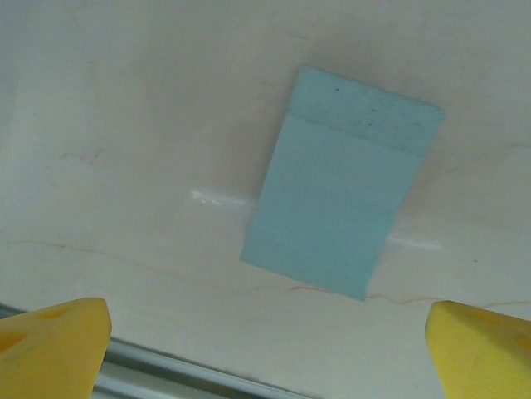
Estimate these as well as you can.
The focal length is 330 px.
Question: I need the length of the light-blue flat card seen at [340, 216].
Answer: ~7.5 cm

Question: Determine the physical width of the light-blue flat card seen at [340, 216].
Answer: ~5.1 cm

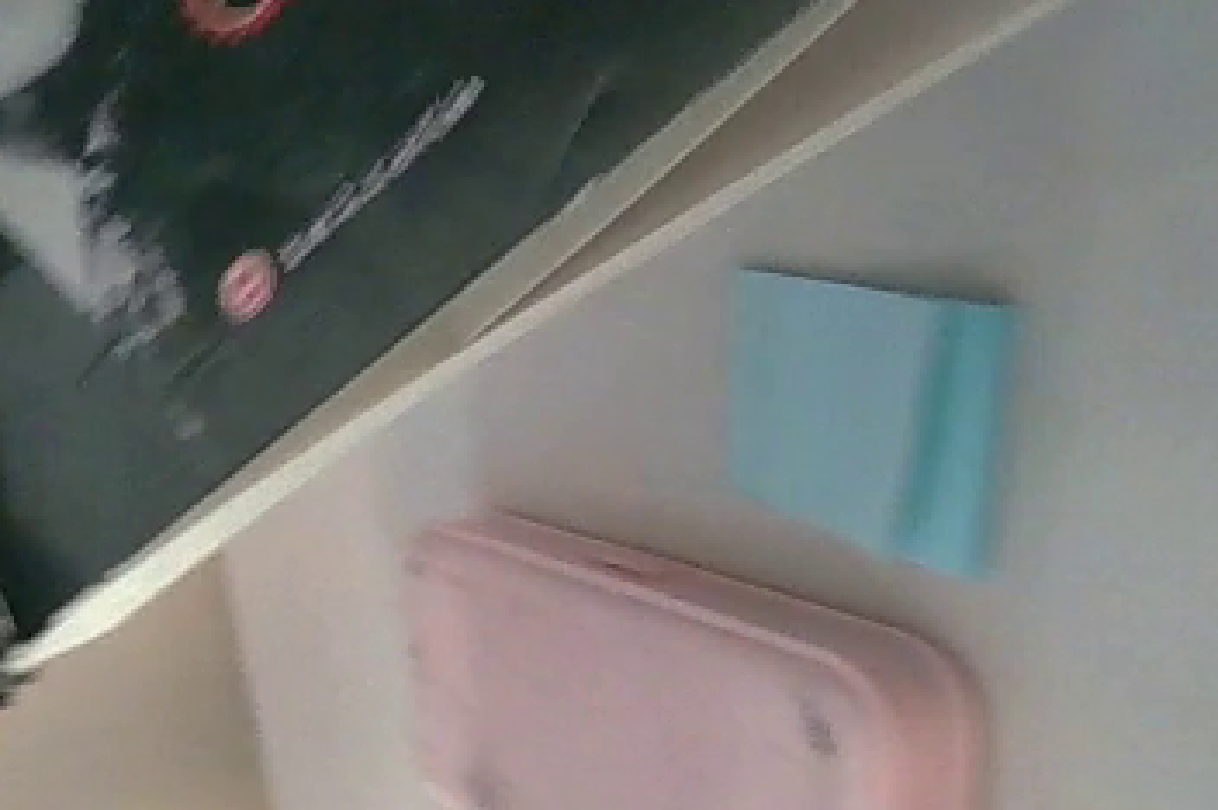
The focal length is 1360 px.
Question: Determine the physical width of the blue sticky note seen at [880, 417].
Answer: ~5.2 cm

